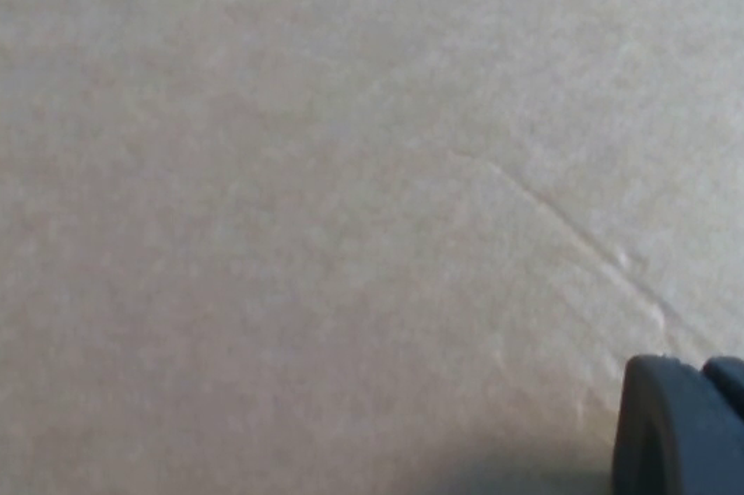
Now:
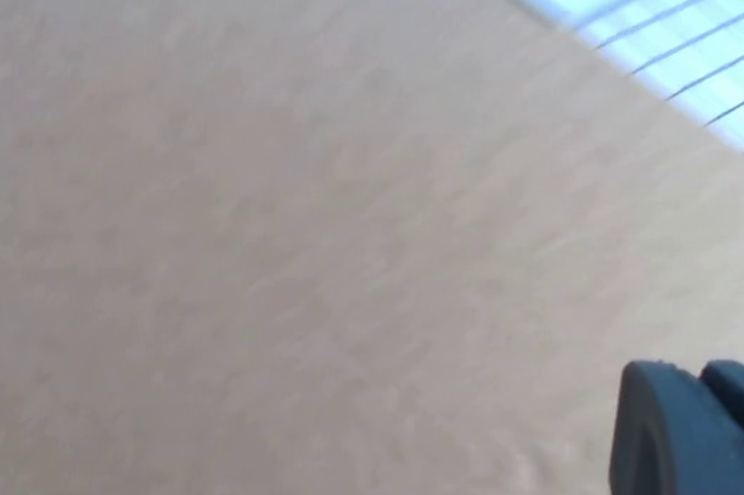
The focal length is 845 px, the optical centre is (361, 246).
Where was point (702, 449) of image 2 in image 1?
on the gripper
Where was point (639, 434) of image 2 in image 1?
on the gripper
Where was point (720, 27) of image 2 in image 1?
out of view
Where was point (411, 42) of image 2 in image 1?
out of view
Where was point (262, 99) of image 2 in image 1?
out of view
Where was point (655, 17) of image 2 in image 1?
out of view
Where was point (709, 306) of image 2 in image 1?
out of view
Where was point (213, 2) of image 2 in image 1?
out of view
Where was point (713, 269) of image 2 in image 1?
out of view
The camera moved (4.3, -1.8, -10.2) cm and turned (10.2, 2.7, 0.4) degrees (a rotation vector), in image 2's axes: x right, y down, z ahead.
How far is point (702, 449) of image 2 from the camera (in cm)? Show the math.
In image 1: it moves with the camera, so can't triangulate
Estimated depth ≈ 8.8 cm
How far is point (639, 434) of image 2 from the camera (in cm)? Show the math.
In image 1: it moves with the camera, so can't triangulate
Estimated depth ≈ 10.5 cm
